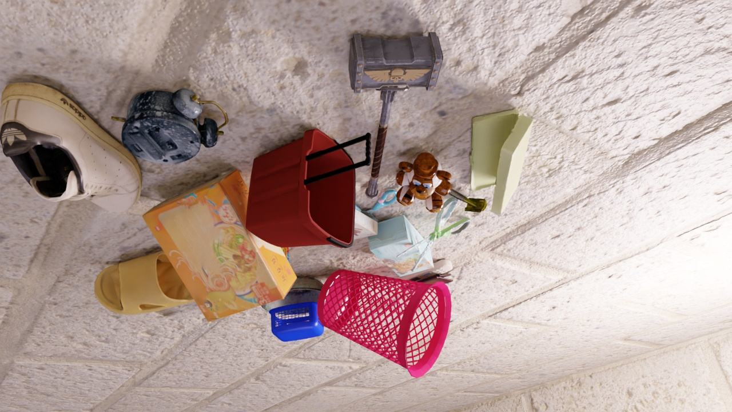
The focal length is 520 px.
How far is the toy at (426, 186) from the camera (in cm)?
78.8
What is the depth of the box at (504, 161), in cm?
78.4
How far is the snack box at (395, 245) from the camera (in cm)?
99.3
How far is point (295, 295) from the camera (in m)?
1.138
